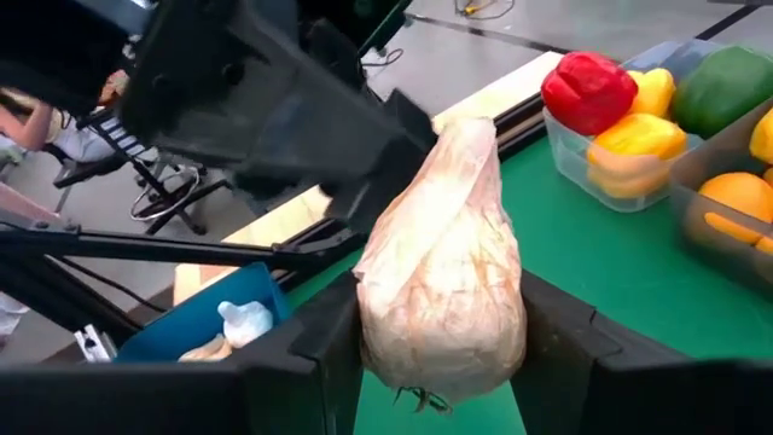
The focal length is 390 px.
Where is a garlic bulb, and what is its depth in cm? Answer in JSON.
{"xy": [443, 280], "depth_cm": 8.1}
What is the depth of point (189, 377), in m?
0.035
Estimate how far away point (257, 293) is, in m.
0.463
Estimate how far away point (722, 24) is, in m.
2.015
